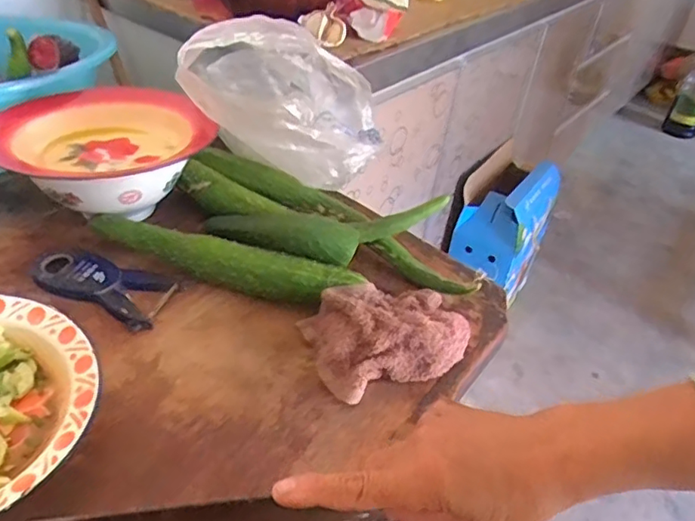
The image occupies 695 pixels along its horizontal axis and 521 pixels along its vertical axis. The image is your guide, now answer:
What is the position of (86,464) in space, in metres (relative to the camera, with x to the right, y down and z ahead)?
(-0.194, 0.152, 0.430)

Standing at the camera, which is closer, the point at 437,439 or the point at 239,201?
the point at 437,439

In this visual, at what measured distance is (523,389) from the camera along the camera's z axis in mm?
1375

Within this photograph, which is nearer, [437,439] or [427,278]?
[437,439]

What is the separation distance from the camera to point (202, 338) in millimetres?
546

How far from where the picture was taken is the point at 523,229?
58.03 inches

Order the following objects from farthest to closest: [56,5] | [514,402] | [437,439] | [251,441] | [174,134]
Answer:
[514,402] → [56,5] → [174,134] → [251,441] → [437,439]

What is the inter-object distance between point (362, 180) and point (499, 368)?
0.735 metres

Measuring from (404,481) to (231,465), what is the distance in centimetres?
18.8

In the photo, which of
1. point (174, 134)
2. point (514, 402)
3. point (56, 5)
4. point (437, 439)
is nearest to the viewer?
point (437, 439)

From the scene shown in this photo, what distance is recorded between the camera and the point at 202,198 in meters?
0.663

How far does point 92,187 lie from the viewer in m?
0.565

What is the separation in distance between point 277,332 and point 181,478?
166mm

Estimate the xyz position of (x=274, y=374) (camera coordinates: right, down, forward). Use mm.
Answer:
(-66, 103, 523)

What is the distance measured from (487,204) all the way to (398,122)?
1.606 ft

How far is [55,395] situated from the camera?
1.563ft

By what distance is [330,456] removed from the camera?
1.516 feet

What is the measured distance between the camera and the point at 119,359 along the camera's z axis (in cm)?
51.2

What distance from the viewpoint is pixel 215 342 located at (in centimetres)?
54.5

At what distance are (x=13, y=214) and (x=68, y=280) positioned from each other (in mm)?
161

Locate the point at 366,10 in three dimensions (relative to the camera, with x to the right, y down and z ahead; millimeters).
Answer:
(26, -346, 802)

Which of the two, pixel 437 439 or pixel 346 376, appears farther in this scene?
pixel 346 376

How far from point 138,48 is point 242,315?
0.686 metres
